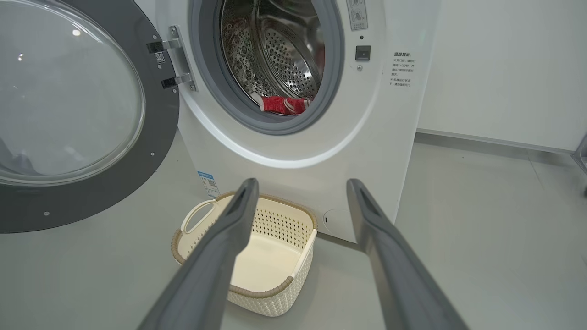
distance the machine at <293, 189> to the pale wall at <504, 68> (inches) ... 30.1
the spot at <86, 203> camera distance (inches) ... 15.2
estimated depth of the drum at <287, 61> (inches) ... 29.2
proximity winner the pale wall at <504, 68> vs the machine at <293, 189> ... machine
